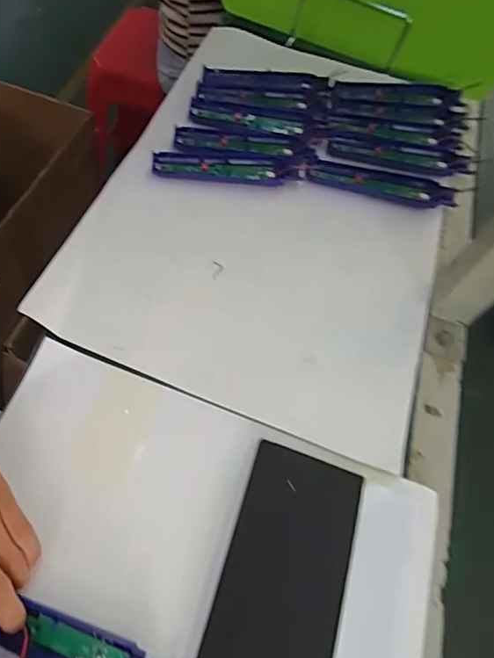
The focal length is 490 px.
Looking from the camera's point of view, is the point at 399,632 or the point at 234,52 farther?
the point at 234,52

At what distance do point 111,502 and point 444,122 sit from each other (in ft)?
2.107

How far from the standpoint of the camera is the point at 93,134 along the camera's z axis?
36.77 inches

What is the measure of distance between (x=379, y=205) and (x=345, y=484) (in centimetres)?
34.3

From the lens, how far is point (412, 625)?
15.43 inches

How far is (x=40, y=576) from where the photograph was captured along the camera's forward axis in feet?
1.202

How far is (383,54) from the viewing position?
31.20 inches

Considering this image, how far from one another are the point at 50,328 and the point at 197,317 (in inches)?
5.50

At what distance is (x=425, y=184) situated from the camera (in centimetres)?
64.7

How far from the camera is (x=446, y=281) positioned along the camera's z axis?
1.796 ft

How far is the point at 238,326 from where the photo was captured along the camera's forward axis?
48.6 cm

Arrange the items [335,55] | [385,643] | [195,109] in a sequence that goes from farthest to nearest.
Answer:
[335,55] → [195,109] → [385,643]

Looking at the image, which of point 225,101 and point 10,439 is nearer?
point 10,439

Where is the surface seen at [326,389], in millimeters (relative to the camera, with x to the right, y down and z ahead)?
(68, 57, 478)

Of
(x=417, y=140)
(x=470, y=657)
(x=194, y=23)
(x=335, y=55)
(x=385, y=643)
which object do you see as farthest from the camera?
(x=194, y=23)

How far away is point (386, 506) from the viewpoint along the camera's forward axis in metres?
0.430

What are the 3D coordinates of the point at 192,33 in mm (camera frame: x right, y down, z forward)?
(-116, -573, 968)

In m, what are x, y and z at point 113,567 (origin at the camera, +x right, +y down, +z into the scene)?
(-0.111, 0.196, 0.388)

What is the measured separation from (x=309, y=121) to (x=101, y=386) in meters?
0.440

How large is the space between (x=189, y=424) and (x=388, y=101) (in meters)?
0.541

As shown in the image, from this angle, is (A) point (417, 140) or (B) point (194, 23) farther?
(B) point (194, 23)

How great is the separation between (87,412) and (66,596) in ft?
0.487

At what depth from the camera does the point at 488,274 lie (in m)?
0.496
